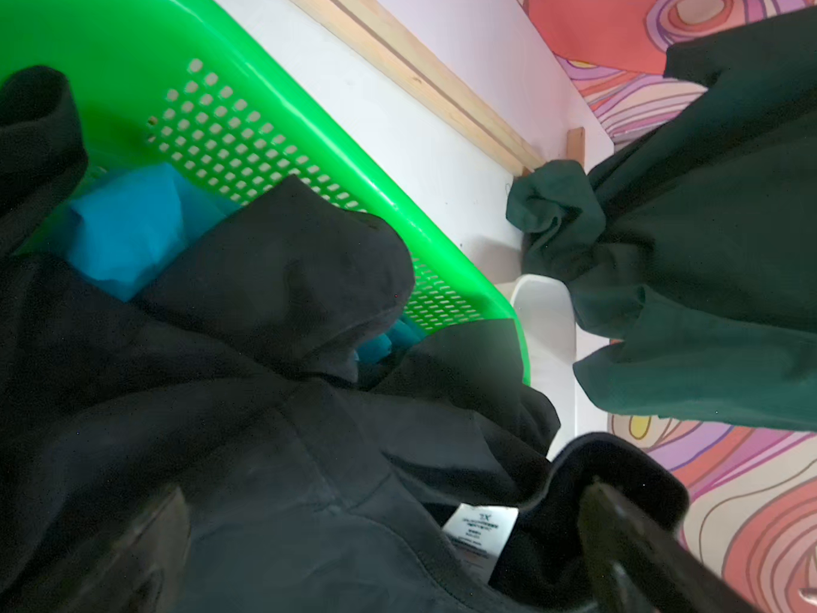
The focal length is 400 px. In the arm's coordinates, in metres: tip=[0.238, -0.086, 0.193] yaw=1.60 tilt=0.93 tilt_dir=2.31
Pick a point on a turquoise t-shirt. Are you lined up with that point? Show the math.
Turquoise t-shirt: pixel (127, 230)
Where the gripper would land if it went straight down: (271, 456)
Offset right in the image ≈ -0.030 m
Offset up in the image ≈ 0.074 m
Image right, in the arm's axes = (cos(yaw), sin(yaw)) = (cos(1.60), sin(1.60)) = (-0.029, 1.000)
Image up, in the arm's axes = (-sin(yaw), cos(yaw)) = (-1.000, -0.029)
Move = offset right × image right + offset up × image up = -0.030 × (-0.029, 1.000) + 0.074 × (-1.000, -0.029) = (-0.073, -0.032) m
New position = tip + move = (0.238, -0.086) + (-0.073, -0.032) = (0.165, -0.118) m
Distance to move = √((-0.073)² + (-0.032)²) = 0.080 m
Lined up (within 0.02 m)? 0.080 ≥ 0.02, so no
